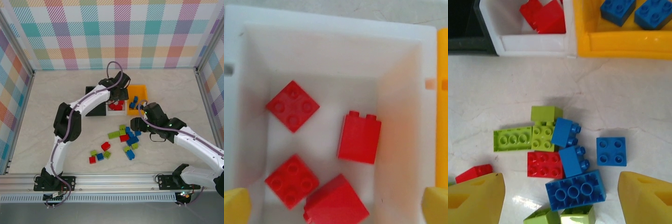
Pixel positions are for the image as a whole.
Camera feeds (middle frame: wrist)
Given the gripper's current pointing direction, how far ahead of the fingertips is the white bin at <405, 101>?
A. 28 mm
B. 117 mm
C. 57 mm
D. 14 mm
C

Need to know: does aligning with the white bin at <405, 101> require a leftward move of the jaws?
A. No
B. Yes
A

